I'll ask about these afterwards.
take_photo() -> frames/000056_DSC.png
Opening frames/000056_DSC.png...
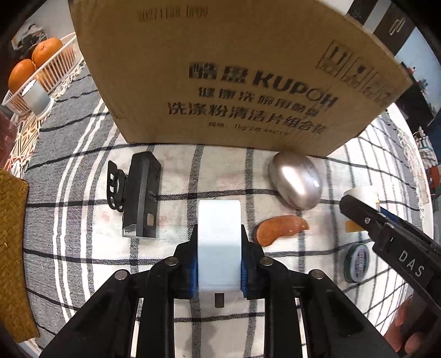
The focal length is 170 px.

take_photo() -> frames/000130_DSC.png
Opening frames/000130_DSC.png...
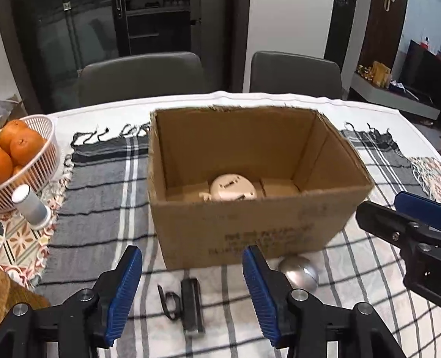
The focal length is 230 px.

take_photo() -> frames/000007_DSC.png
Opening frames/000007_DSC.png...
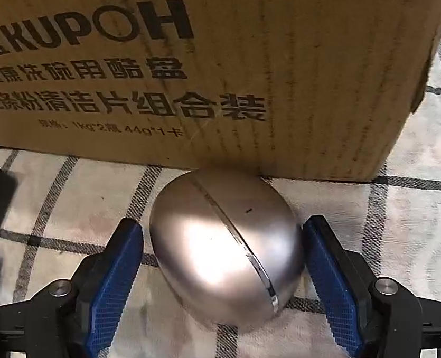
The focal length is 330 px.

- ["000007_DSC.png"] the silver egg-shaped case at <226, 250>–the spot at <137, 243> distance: 3 cm
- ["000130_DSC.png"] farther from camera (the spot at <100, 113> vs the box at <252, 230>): the spot at <100, 113>
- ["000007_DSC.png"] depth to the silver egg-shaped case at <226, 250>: 10 cm
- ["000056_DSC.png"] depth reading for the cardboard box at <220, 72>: 8 cm
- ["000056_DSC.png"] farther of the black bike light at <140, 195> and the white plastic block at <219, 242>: the black bike light
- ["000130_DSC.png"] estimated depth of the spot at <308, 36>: 127 cm
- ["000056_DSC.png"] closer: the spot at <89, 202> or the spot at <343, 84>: the spot at <343, 84>
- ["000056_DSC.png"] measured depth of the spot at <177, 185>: 15 cm
